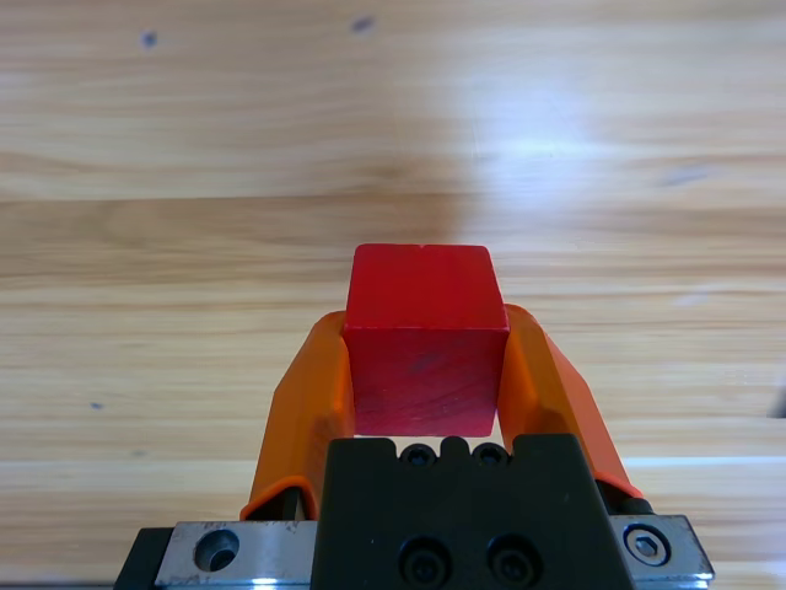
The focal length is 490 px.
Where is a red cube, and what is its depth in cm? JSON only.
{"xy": [424, 355], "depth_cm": 11.9}
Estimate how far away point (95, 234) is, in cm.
18.5
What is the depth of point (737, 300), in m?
0.197
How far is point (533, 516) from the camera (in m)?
0.067
